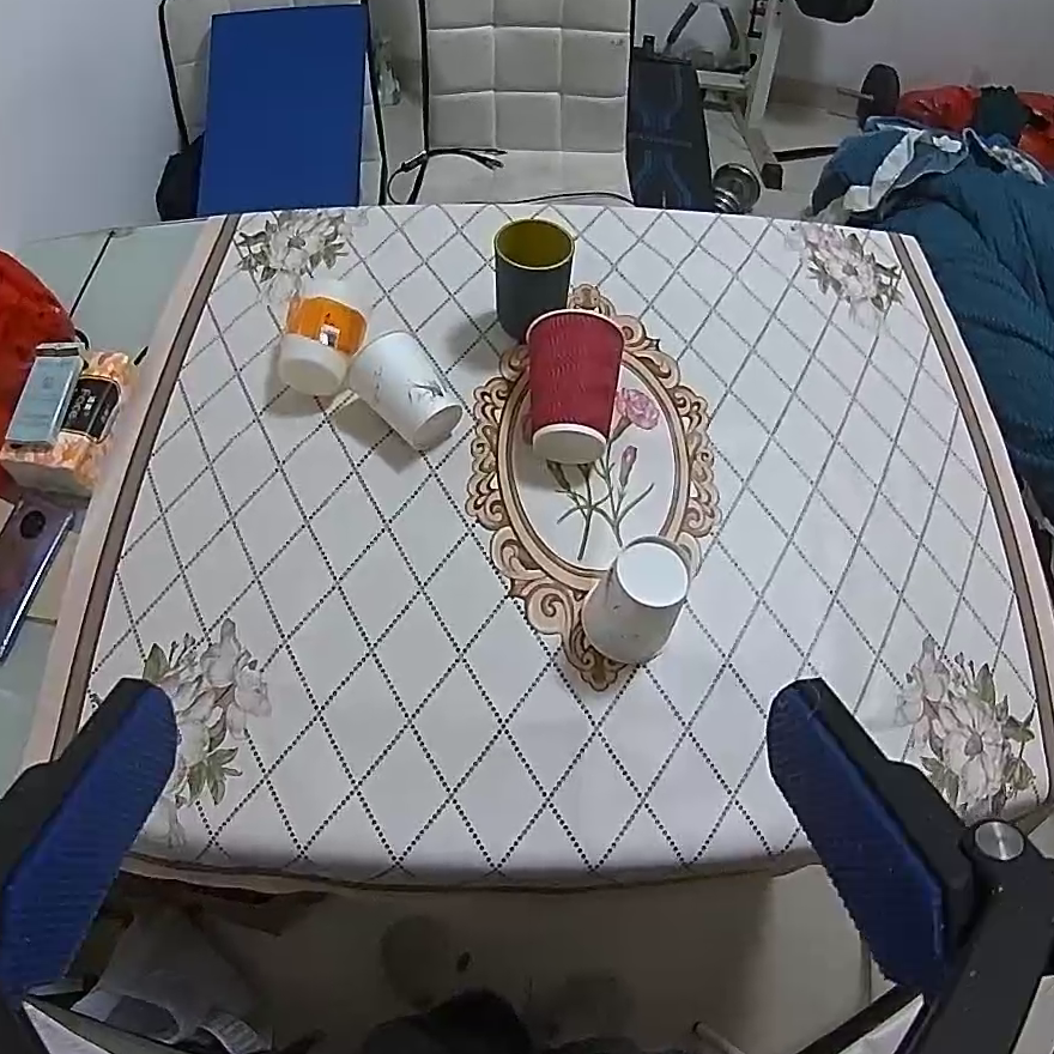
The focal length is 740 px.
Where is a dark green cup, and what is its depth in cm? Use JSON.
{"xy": [532, 277], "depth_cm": 63.8}
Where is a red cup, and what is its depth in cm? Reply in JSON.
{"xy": [571, 385], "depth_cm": 60.6}
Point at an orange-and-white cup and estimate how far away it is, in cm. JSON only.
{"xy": [322, 340], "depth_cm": 64.7}
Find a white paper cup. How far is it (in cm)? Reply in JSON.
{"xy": [634, 600], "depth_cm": 48.1}
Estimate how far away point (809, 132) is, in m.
2.292
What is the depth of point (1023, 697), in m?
0.498
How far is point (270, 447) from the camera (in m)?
0.664
